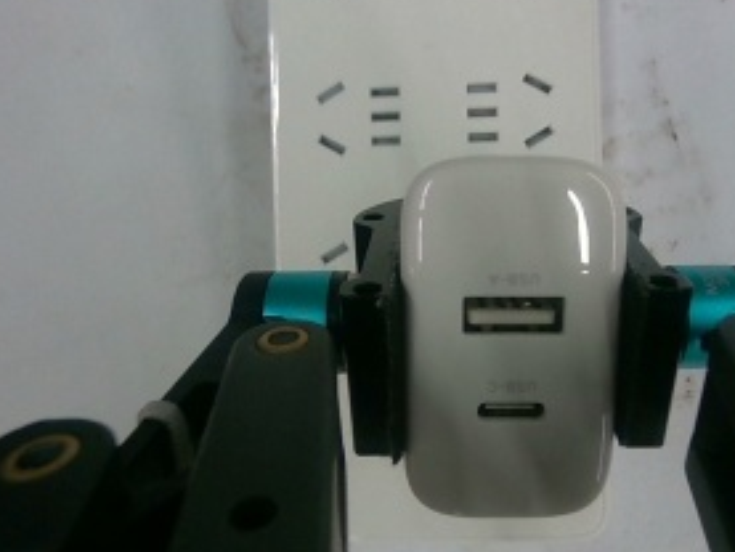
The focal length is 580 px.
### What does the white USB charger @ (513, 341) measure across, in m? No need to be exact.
Approx. 0.03 m

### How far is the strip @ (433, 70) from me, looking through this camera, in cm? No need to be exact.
Approx. 15 cm

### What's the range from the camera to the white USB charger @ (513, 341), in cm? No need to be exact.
Approx. 9 cm

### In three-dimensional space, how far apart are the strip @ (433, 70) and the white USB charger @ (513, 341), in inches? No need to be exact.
Approx. 3 in

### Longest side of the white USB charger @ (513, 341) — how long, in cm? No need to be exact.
Approx. 6 cm

